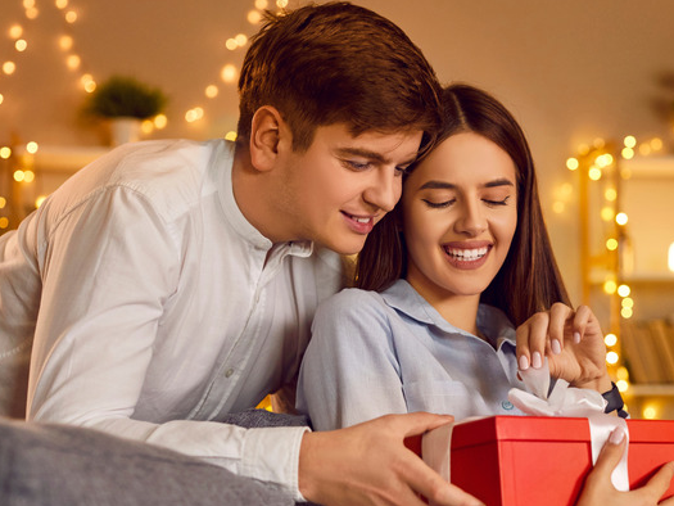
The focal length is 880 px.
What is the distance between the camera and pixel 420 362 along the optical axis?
1.24m

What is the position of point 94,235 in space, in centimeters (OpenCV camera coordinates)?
(-31, -2, 114)

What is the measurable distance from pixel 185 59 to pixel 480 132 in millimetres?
2357

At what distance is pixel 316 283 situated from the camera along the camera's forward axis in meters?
1.48

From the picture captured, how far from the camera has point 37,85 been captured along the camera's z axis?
3.42 meters

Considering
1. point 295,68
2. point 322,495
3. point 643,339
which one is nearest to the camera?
point 322,495

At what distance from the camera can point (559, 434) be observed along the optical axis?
88 cm

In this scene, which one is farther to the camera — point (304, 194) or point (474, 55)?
point (474, 55)

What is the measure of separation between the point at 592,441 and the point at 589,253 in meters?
2.85

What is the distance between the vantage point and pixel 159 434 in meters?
0.95

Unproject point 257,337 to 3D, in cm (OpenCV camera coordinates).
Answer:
(-12, 13, 138)

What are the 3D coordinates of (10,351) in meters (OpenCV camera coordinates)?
(-0.49, 0.15, 1.34)

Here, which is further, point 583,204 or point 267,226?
point 583,204

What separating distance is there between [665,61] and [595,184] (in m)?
0.64

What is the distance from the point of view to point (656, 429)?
97cm

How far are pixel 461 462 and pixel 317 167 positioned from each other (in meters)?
0.53

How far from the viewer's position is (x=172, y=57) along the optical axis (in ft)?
11.5

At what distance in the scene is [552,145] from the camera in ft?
12.1

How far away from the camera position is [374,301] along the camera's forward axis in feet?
4.18

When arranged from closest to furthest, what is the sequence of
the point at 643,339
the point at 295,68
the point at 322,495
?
the point at 322,495 < the point at 295,68 < the point at 643,339

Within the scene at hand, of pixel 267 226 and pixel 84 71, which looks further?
pixel 84 71

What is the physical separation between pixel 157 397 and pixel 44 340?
0.27 m

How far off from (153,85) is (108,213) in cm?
245
